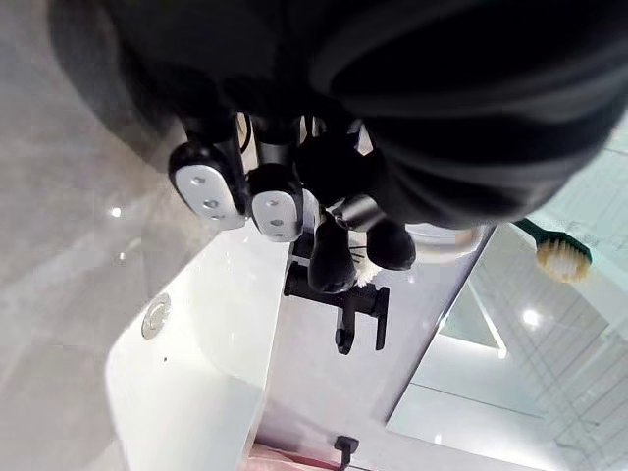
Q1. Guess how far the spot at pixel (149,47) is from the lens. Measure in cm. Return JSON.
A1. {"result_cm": 6.2}

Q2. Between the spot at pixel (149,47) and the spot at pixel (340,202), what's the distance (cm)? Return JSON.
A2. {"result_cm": 6.0}

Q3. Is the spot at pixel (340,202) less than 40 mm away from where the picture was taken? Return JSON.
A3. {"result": false}

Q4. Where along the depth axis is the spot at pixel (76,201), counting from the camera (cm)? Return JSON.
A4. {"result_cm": 7.2}

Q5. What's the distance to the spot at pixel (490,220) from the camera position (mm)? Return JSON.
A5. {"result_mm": 66}

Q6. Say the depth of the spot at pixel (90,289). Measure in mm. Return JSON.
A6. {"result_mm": 84}

